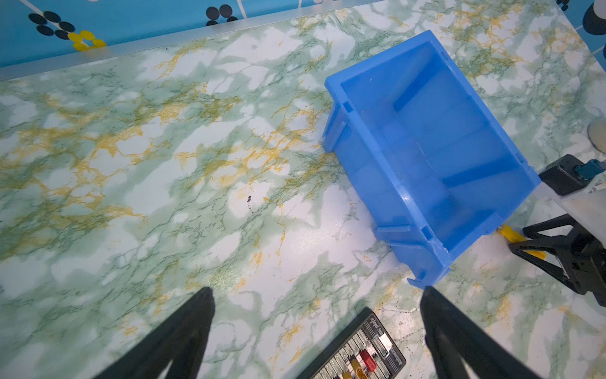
Q1. Work out how far the point at (231, 226) is from the camera's viewpoint.
A. 17.2 inches
B. 10.7 inches
A1. B

Q2. What is the distance between the camera and the point at (59, 15)?
A. 19.5 inches
B. 10.5 inches
A2. B

Q3. From where this photo was taken, how far away is the point at (275, 213)?
A. 11.2 inches
B. 17.3 inches
A3. A

Q4. How far back from the lens is the point at (232, 155)?
A. 11.5 inches
B. 7.7 inches
C. 25.4 inches
D. 17.1 inches
A4. A

Q5. I'm wondering how far the point at (558, 109) is from the point at (231, 226).
A. 25.3 inches
B. 14.2 inches
C. 45.0 inches
A5. A

Q6. Tell me the distance between the point at (249, 124) and the point at (275, 213).
A. 2.7 inches
B. 4.9 inches
A6. B

